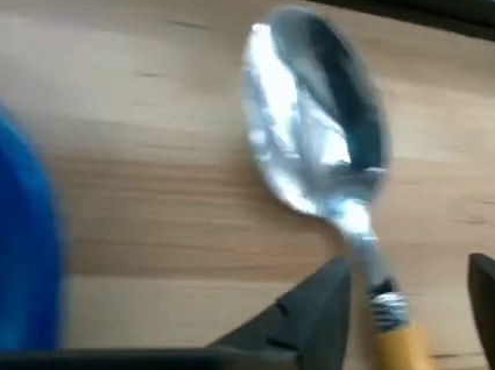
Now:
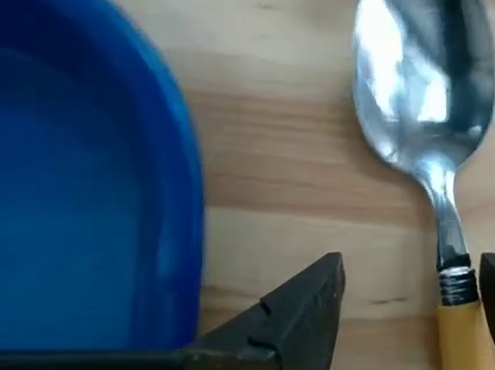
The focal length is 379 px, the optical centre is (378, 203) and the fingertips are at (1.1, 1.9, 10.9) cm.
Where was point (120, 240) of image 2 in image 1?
out of view
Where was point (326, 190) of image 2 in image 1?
[224, 250]
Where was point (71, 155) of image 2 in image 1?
out of view
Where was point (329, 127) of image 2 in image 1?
[224, 188]
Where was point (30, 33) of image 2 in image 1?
out of view
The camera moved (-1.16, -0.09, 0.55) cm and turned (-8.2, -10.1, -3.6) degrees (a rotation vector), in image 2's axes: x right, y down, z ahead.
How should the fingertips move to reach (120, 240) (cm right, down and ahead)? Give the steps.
In image 1: out of view, so can't triangulate
Estimated depth ≈ 10.0 cm
Right of the camera = (x - centre x) · depth / focal length = (120 - 378) · 10.0 / 379 = -6.8 cm
Down from the camera = (y - centre y) · depth / focal length = (240 - 203) · 10.0 / 379 = 1.0 cm
Offset = (right, down, depth) - fingertips = (-6.8, 1.0, 10.0) - (1.1, 1.9, 10.9) = (-7.9, -0.9, -0.9) cm
Between the fingers? no
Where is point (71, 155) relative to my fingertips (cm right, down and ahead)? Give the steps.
In image 1: out of view, so can't triangulate
Estimated depth ≈ 9.9 cm
Right of the camera = (x - centre x) · depth / focal length = (71 - 378) · 9.9 / 379 = -8.0 cm
Down from the camera = (y - centre y) · depth / focal length = (155 - 203) · 9.9 / 379 = -1.3 cm
Offset = (right, down, depth) - fingertips = (-8.0, -1.3, 9.9) - (1.1, 1.9, 10.9) = (-9.1, -3.2, -1.0) cm
Between the fingers? no
